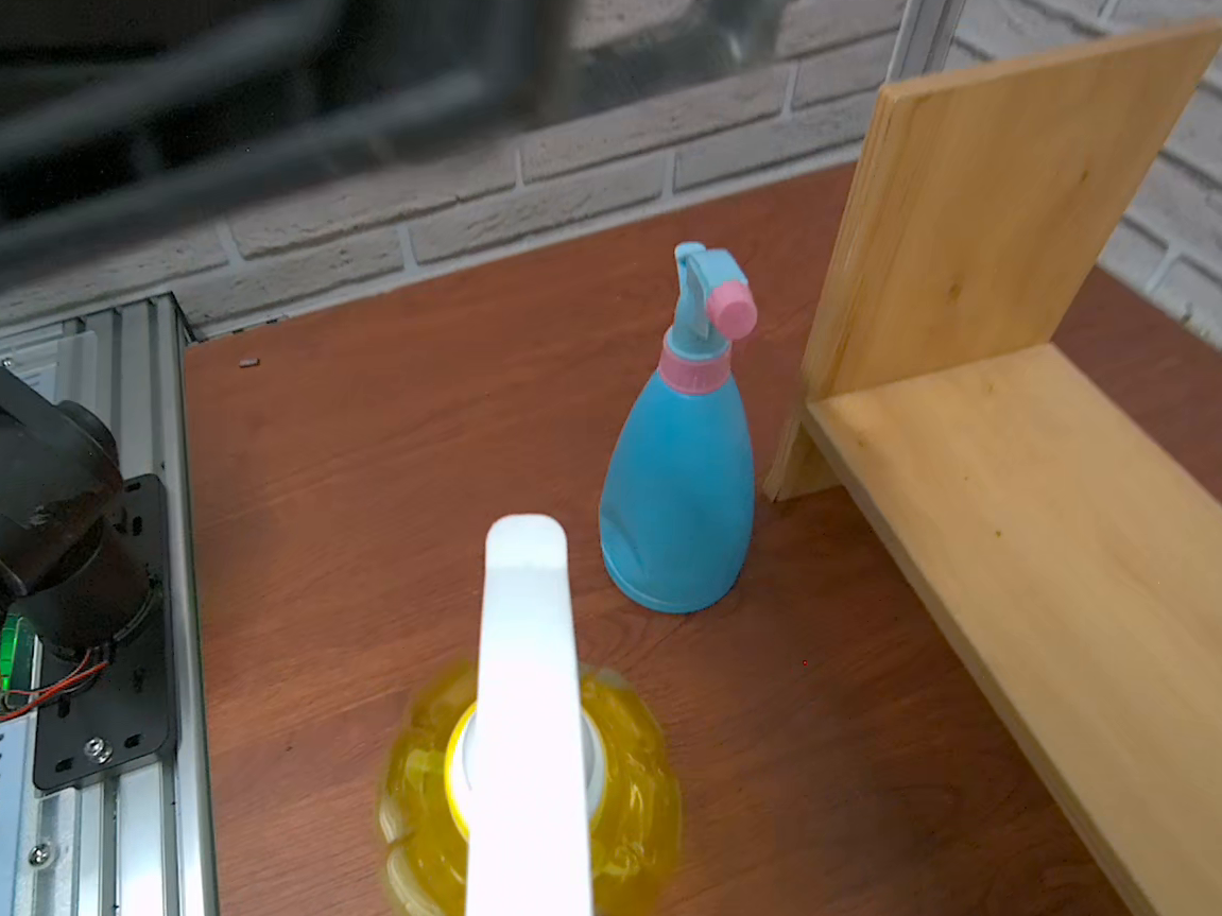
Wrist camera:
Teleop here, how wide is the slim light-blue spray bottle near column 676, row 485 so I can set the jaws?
Around 2.4 inches

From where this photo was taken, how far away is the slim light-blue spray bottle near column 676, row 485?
Around 13.6 inches

